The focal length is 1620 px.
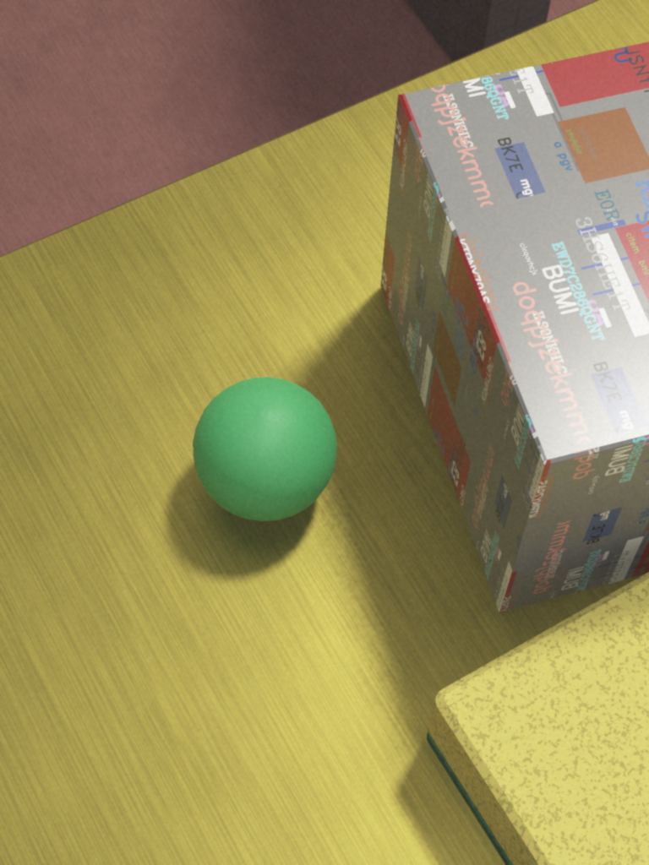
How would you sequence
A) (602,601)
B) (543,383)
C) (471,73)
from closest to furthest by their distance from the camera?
(543,383), (602,601), (471,73)

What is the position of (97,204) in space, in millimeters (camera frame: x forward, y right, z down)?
(1538, -216, -217)

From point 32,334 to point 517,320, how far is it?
16.8cm

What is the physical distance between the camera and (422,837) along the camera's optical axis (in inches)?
16.38

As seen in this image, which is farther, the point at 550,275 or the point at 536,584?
the point at 536,584

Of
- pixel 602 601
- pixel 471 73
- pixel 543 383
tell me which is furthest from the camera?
pixel 471 73

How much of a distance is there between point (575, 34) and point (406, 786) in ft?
0.878

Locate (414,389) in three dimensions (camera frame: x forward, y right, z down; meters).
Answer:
(0.480, 0.027, -0.013)

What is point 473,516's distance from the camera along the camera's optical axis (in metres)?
0.448

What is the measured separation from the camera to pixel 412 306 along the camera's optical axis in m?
0.460

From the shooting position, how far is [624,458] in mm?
377

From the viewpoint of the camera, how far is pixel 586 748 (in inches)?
15.57

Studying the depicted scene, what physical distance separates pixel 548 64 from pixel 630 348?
8.8cm

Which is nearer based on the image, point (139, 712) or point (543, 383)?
point (543, 383)

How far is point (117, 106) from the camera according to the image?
1.595m

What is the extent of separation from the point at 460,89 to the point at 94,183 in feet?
3.834

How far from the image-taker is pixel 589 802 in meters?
0.389

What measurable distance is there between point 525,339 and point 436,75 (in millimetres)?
183

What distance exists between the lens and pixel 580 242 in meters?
0.396

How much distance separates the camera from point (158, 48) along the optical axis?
1632 mm

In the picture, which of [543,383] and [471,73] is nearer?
[543,383]

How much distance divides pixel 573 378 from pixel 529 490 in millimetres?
29

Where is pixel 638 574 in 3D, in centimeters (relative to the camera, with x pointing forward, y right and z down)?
(45.1, 8.8, 4.0)
